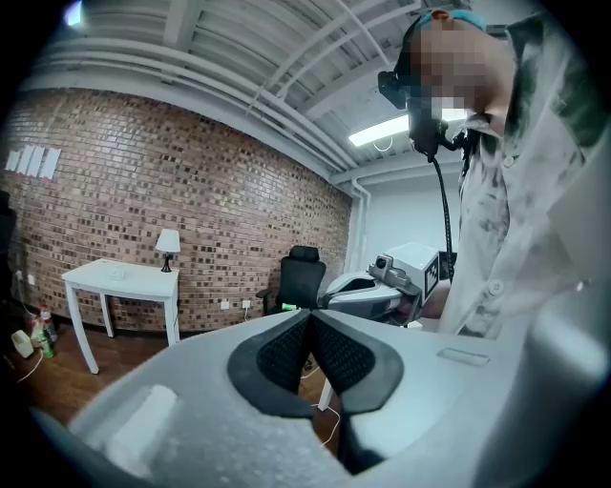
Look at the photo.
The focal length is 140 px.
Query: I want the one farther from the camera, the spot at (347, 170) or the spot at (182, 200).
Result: the spot at (347, 170)
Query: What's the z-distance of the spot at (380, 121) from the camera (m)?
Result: 0.98m
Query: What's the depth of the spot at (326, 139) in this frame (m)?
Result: 1.58m
